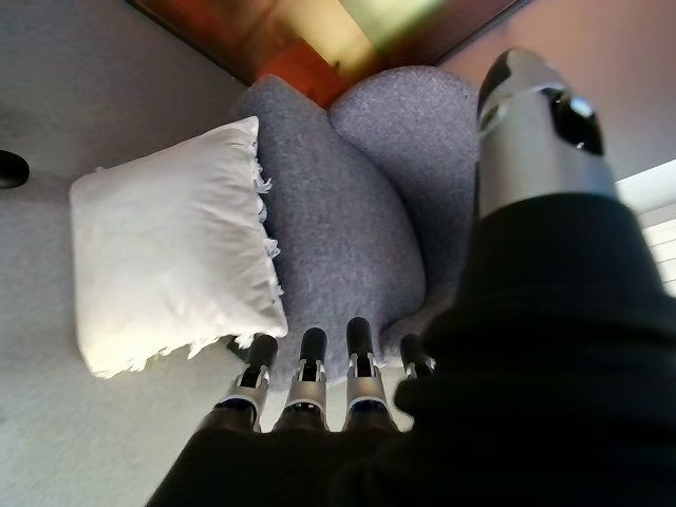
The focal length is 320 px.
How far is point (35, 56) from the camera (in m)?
0.68
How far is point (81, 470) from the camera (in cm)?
52.6
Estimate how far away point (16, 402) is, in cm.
49.2
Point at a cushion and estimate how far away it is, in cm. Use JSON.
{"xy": [174, 269], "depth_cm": 47.9}
